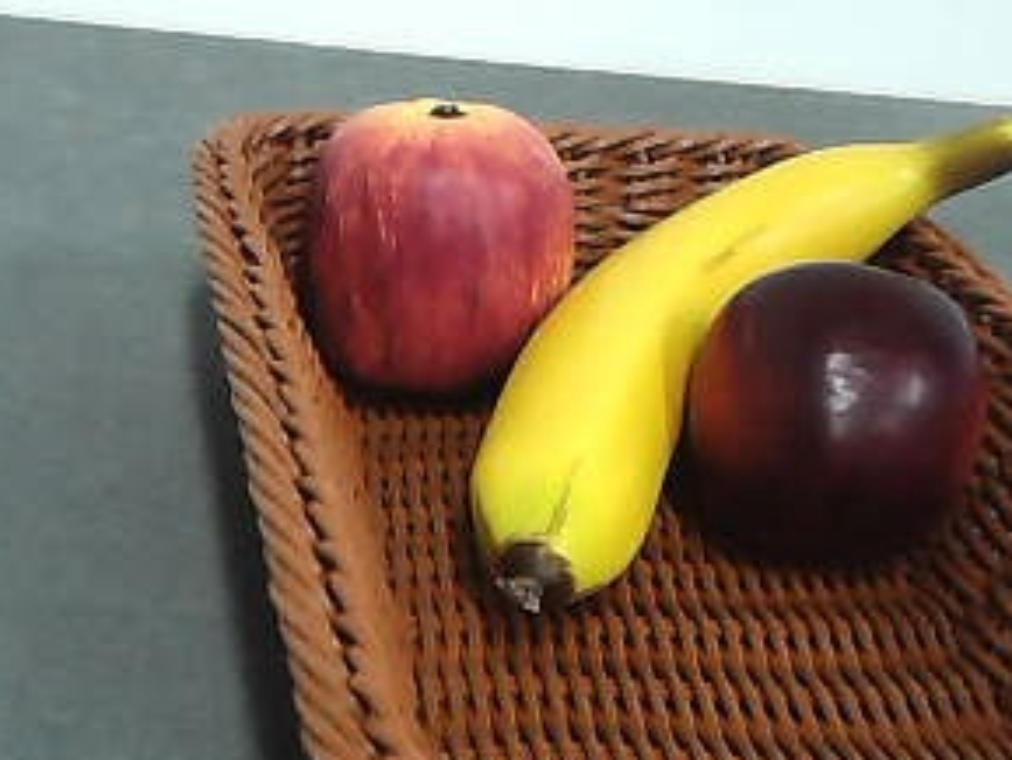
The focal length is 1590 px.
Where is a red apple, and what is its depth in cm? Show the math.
Pixel: (442, 197)
Edges: (439, 99), (439, 394)
Span in the image = 394 − 99 = 295 px
Real span ≈ 7.4 cm
Distance = focal length × real span ÷ span in the image = 1590 × 7.4 ÷ 295 = 39.9 cm
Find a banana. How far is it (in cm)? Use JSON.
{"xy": [583, 429], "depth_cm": 33.7}
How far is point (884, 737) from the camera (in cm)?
32.3
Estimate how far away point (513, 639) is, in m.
0.337
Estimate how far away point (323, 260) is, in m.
0.397
